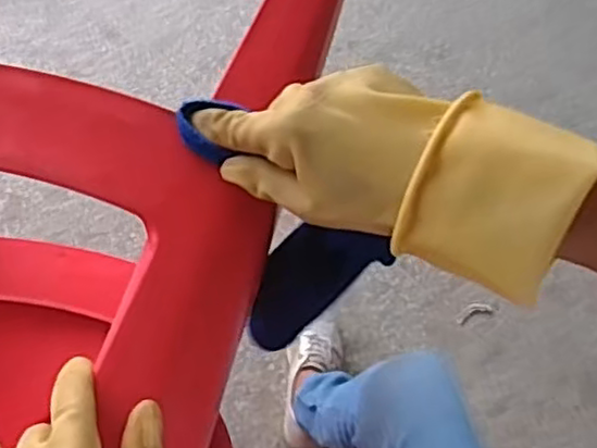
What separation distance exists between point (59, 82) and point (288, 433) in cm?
90.6

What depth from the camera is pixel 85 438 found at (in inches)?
13.39

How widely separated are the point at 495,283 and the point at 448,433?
428 millimetres

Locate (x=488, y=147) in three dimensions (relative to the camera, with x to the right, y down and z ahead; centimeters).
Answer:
(8.6, -3.6, 35.2)

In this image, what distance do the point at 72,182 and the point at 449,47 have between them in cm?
140.5

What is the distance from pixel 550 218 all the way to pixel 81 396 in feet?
0.79

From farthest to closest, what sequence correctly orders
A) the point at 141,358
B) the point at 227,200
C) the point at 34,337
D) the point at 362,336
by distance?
the point at 362,336, the point at 34,337, the point at 227,200, the point at 141,358

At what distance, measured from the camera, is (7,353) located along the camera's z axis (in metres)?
0.68

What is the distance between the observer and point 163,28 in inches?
61.17

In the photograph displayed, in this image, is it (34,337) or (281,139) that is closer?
(281,139)

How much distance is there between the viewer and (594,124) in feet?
5.74

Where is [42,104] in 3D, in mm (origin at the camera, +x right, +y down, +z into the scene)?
(-153, -71, 409)

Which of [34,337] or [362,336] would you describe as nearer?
[34,337]

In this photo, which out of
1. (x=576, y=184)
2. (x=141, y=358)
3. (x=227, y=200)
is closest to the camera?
(x=576, y=184)

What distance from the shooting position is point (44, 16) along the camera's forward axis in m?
1.53

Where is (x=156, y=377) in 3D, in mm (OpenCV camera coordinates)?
(-79, 85, 393)

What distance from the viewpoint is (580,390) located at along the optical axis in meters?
1.31

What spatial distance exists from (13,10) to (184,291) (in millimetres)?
1363

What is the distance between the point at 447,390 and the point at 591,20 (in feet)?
4.61

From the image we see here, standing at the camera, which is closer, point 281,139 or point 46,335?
point 281,139

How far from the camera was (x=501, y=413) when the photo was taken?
4.226ft

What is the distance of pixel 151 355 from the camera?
39.7 centimetres

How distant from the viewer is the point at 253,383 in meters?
1.24
